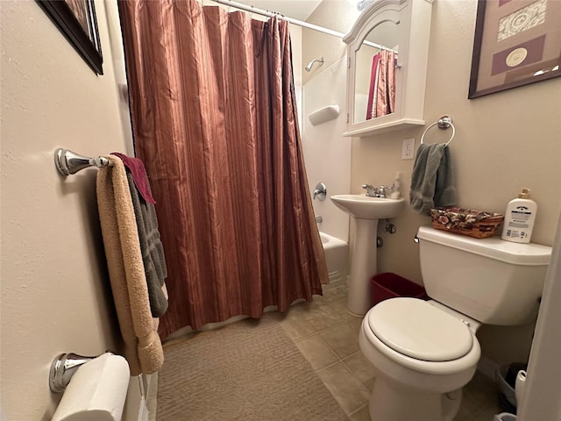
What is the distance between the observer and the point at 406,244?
145cm

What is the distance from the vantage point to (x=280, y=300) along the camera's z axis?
5.17ft

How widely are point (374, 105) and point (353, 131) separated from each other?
0.19m

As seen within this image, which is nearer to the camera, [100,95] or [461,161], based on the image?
[100,95]

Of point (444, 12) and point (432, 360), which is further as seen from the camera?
point (444, 12)

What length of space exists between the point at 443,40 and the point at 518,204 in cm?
88

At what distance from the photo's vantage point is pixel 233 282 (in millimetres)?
1471

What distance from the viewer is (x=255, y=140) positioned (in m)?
1.42

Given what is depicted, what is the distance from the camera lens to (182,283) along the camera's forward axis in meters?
1.35

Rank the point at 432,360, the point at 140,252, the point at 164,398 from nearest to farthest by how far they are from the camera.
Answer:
the point at 140,252 → the point at 432,360 → the point at 164,398

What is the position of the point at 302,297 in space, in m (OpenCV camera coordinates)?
(0.17, 0.66, 1.70)

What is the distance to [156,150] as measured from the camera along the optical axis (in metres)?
1.21

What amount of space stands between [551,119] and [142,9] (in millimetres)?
1841

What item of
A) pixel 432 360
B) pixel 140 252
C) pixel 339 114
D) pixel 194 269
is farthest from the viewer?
pixel 339 114

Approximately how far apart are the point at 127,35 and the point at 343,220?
1.84m

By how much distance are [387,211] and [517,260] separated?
62 centimetres

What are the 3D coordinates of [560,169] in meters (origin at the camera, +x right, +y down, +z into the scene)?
(1.04, -0.15, 0.84)

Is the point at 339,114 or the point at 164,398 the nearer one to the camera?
the point at 164,398

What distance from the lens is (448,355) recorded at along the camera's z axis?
74 centimetres

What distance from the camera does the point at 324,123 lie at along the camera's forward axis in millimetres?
2051

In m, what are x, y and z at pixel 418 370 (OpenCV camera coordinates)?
(0.44, 0.51, 0.73)

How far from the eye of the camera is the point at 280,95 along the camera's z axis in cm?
141

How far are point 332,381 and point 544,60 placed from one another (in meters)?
1.61
